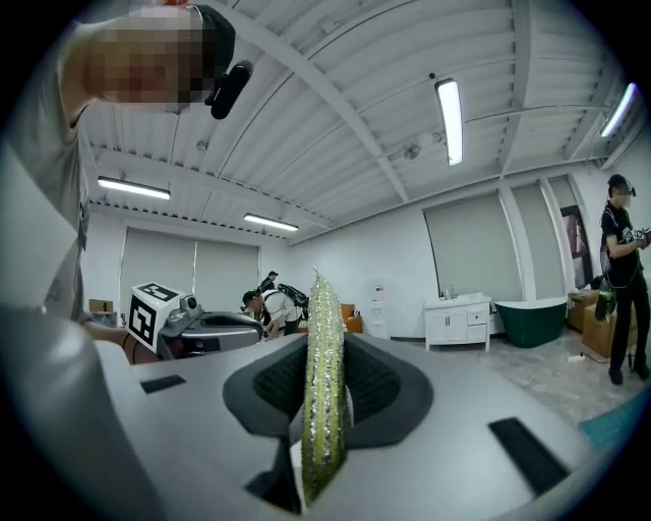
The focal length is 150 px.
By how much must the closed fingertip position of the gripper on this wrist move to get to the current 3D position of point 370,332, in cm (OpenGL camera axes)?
(93.3, -157.6, -308.4)

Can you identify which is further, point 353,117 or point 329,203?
point 329,203

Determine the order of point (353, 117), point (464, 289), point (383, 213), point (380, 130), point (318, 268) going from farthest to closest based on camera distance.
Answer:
point (318, 268) > point (383, 213) > point (464, 289) > point (380, 130) > point (353, 117)

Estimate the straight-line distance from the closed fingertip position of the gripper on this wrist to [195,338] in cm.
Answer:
15.7

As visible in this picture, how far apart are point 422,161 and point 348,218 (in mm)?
2043

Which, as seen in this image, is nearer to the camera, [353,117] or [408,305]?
[353,117]

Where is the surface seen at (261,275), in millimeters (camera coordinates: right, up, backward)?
(-2033, -485, -4425)

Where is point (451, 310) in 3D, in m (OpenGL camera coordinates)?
(1.834, -0.778, -1.904)

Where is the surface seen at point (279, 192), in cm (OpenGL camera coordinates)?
(-89.0, 118.4, -255.1)

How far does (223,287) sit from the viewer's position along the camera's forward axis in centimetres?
366.6

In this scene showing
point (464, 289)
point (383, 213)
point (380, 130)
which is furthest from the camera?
point (383, 213)

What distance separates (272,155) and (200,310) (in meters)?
2.162

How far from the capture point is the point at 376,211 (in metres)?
3.176

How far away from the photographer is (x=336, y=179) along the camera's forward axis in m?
2.360

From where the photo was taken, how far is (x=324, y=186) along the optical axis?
2.527 meters

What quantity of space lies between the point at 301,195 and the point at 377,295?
242.8cm

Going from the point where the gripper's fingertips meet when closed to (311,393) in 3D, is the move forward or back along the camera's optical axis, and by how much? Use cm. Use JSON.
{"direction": "back", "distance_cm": 3.1}

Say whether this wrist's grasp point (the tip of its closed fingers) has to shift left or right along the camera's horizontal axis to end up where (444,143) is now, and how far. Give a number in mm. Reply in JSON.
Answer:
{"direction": "right", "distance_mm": 1583}

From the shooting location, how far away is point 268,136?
143.7 cm

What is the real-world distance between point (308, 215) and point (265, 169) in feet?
4.888

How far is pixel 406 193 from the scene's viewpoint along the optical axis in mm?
2734

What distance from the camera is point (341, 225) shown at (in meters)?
3.746

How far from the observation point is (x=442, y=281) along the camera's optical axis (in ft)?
8.190

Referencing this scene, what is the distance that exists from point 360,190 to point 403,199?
2.805ft

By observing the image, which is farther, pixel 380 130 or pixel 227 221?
pixel 227 221

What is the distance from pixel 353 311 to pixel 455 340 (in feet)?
7.081

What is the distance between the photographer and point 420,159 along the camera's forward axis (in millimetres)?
1874
